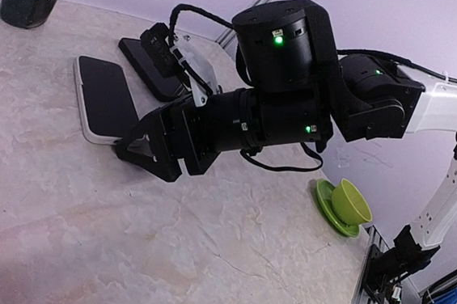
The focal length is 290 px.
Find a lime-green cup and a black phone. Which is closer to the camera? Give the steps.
Lime-green cup: pixel (351, 208), depth ≈ 55.8 cm
Black phone: pixel (107, 107), depth ≈ 29.1 cm
Compare the depths: 29.1 < 55.8
Closer to the camera: black phone
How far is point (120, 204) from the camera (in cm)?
24.7
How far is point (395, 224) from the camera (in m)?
0.750
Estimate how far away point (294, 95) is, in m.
0.232
